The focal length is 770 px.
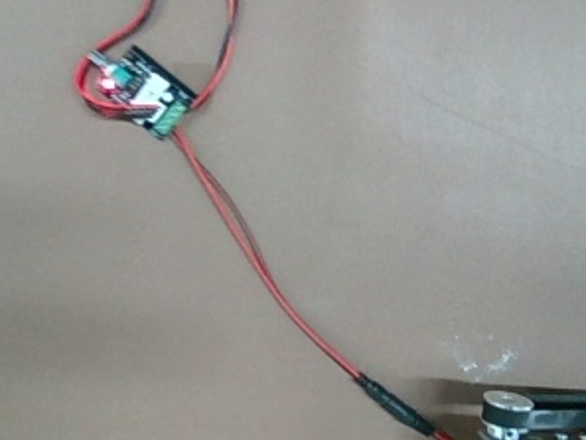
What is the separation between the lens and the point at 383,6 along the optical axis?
46.2 cm

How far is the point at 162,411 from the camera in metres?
0.48

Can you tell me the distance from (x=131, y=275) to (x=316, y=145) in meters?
0.14

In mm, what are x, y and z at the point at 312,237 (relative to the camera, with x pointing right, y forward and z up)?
(12, 474, -11)

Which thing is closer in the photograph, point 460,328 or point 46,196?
point 46,196

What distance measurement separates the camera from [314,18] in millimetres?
459

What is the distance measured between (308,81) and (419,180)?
9.2cm

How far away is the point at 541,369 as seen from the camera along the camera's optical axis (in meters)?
0.50

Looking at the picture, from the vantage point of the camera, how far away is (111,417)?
47.5 centimetres

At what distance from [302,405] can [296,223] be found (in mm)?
115

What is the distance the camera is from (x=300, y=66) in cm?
46.1

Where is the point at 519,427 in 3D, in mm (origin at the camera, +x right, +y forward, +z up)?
(125, 430, -114)

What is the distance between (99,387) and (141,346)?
0.04 m

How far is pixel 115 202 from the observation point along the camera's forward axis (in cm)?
46.0

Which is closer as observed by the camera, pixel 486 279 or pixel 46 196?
pixel 46 196

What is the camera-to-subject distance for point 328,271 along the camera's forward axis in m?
0.48

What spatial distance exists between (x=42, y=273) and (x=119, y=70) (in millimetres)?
132

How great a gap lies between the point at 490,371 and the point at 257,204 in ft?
0.60

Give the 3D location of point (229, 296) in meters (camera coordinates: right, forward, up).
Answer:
(-0.039, 0.473, -0.047)

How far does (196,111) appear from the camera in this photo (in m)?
0.46
